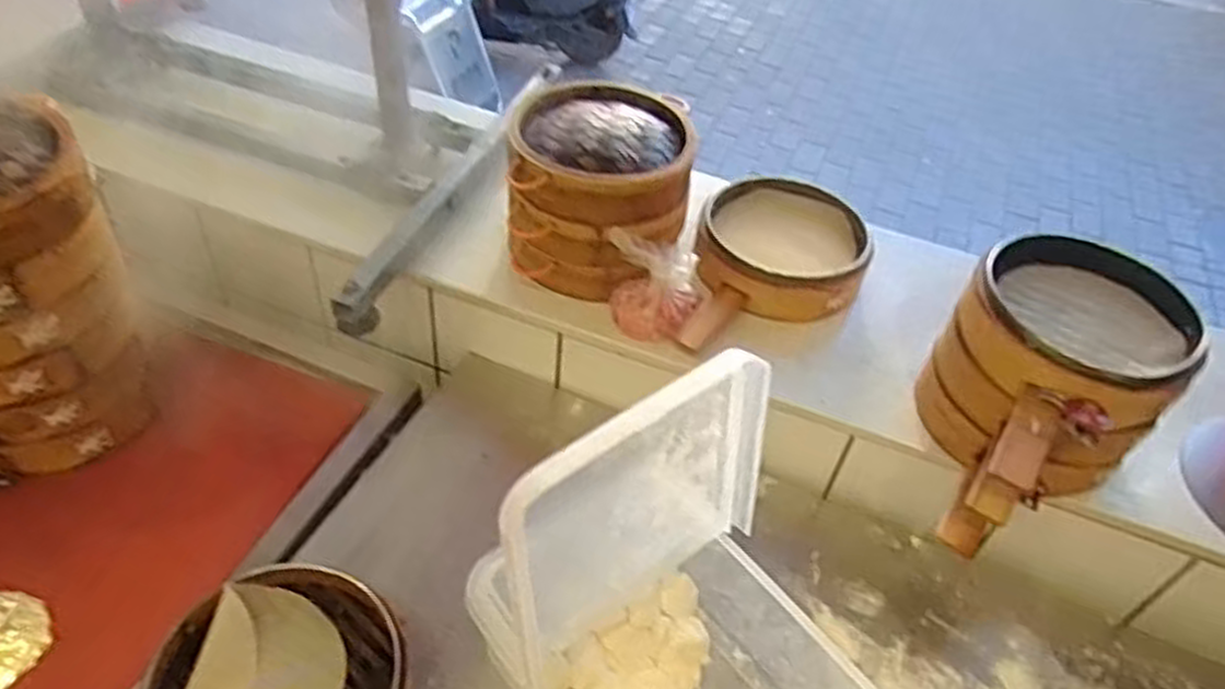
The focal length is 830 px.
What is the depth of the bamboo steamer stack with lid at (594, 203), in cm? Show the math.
Edge pixels: (601, 80), (601, 302)
Physical size ≈ 22.7 cm
Apparent size = 302 - 80 = 222 px
Distance from the camera = focal length * physical size / apparent size = 830 * 22.7 / 222 = 84.9 cm
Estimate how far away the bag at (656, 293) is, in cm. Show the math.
Edge pixels: (646, 240), (647, 341)
Physical size ≈ 9.8 cm
Apparent size = sqrt((647 - 646)^2 + (341 - 240)^2) = 101 px
Distance from the camera = focal length * physical size / apparent size = 830 * 9.8 / 101 = 80.5 cm
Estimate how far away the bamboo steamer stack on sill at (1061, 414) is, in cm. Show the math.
Edge pixels: (1167, 278), (937, 536)
Physical size ≈ 29.1 cm
Apparent size = sqrt((1167 - 937)^2 + (536 - 278)^2) = 346 px
Distance from the camera = focal length * physical size / apparent size = 830 * 29.1 / 346 = 69.8 cm
